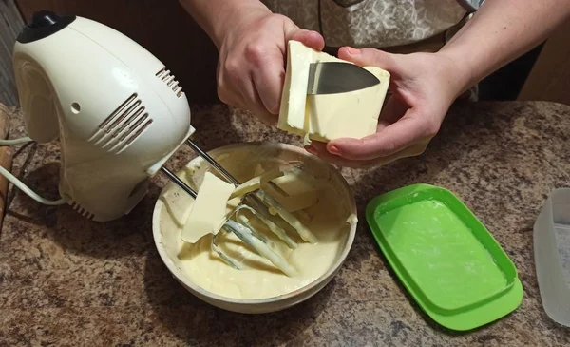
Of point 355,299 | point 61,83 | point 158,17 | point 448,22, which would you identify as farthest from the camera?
point 158,17

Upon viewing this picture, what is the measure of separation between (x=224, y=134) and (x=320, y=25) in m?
0.22

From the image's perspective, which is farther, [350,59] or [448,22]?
[448,22]

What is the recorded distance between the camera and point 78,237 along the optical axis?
2.19 ft

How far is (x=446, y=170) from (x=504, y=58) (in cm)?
18

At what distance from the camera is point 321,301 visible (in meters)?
0.61

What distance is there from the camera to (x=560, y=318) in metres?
0.59

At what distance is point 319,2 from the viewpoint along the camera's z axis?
0.72 metres

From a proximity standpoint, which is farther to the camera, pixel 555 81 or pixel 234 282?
pixel 555 81

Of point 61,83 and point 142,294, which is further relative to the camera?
point 142,294

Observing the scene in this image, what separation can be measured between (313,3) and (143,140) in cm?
34

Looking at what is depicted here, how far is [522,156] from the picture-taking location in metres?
0.77

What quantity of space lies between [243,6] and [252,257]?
31cm

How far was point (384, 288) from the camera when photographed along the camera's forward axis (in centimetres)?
62

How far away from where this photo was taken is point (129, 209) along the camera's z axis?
0.66 metres

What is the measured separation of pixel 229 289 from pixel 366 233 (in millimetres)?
204

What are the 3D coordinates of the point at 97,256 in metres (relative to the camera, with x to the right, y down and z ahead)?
(-0.24, 0.11, 0.65)

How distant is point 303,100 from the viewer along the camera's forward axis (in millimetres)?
504

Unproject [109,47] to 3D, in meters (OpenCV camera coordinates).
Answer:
(-0.18, -0.13, 0.53)

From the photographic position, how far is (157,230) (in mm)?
577

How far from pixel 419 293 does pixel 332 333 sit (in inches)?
4.4

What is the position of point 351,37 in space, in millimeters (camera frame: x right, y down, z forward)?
(96, -197, 736)

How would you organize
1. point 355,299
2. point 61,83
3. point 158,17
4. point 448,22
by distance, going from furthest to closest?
point 158,17 → point 448,22 → point 355,299 → point 61,83
